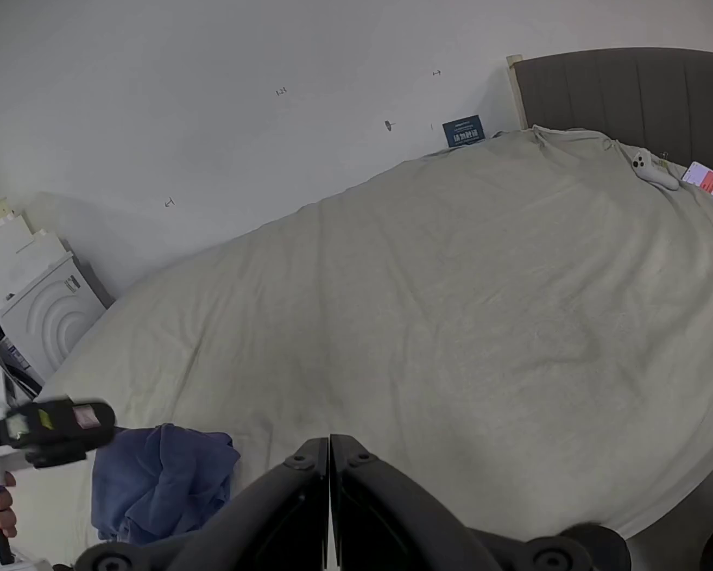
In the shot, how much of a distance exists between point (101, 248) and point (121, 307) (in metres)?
0.514

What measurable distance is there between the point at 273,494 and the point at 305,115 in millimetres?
1272

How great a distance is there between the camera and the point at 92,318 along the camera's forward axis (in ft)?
3.658

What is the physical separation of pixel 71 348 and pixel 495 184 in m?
1.650

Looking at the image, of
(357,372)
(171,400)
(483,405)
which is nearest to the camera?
(483,405)

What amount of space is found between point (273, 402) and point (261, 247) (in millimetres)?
625

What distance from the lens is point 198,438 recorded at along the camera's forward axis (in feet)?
0.864

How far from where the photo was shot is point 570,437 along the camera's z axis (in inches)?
8.00

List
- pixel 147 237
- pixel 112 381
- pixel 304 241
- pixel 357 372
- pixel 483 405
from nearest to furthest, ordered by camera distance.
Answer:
pixel 483 405 < pixel 357 372 < pixel 112 381 < pixel 304 241 < pixel 147 237

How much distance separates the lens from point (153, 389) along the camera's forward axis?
0.456 meters

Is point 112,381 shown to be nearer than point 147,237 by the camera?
Yes

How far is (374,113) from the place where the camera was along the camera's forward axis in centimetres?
111.9

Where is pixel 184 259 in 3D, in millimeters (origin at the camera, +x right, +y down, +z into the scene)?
(-753, -121, 1219)

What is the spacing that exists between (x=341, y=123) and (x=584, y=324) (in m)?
1.124

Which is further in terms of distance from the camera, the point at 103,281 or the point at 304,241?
the point at 103,281

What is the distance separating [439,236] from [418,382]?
32.6cm

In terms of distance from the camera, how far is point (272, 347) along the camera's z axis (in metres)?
0.451

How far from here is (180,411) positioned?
0.390m

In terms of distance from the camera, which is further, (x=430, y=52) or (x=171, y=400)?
(x=430, y=52)

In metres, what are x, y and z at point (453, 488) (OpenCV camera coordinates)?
(0.083, 0.164, 0.211)

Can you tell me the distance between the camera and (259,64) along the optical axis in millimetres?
971

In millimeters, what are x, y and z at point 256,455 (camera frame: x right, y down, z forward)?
(-109, 188, 296)

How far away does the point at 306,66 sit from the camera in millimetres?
1001
